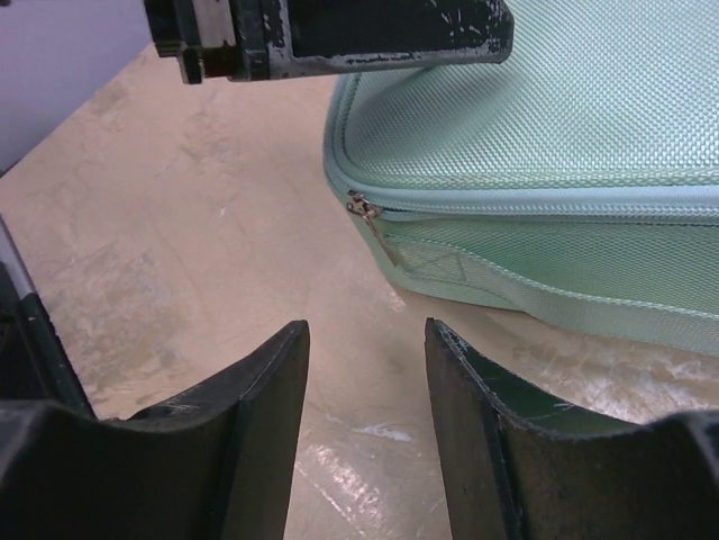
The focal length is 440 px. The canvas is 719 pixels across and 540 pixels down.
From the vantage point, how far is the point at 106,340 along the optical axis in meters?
0.290

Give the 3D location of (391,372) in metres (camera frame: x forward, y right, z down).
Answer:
(0.214, 0.011, 0.046)

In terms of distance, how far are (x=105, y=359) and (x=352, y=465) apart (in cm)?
18.5

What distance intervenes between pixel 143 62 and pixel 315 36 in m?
0.451

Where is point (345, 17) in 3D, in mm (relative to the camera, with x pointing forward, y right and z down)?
(108, -6, -64)

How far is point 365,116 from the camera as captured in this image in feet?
0.550

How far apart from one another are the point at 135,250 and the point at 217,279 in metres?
0.088

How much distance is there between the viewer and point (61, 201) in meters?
0.387

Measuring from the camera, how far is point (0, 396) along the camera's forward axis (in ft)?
0.929

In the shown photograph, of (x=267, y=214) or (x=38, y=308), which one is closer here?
(x=267, y=214)

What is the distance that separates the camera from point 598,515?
0.044 meters

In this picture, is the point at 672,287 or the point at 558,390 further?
the point at 558,390

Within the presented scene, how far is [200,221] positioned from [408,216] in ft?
0.688

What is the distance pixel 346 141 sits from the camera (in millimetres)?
166

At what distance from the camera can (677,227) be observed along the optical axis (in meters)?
0.121

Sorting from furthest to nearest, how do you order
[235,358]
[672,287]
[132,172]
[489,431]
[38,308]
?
[132,172] > [38,308] > [235,358] > [672,287] > [489,431]

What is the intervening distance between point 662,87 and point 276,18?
0.110 metres

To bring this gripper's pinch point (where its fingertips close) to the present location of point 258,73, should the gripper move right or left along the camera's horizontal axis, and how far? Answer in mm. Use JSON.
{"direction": "left", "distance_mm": 23}

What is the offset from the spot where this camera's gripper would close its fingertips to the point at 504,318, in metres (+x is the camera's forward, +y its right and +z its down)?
(0.058, 0.065, 0.002)

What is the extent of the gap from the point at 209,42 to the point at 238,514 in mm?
90

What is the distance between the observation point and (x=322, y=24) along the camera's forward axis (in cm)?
10.5

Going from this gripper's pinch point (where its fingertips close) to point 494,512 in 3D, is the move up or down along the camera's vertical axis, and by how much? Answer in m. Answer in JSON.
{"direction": "down", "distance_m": 0.019}

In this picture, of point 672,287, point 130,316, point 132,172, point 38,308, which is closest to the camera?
point 672,287

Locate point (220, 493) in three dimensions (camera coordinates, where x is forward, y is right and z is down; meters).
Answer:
(0.064, -0.021, 0.031)

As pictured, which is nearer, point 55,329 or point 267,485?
point 267,485

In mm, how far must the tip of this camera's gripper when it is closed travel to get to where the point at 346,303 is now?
92

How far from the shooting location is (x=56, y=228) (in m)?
0.370
